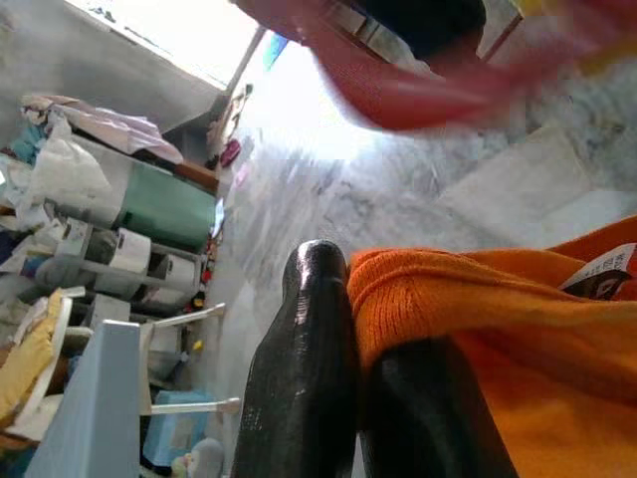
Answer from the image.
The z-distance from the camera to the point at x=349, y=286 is 6.9 centimeters.
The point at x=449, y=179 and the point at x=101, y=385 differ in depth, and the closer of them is the point at x=101, y=385.
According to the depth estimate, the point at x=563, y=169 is 83.2 centimeters from the camera.
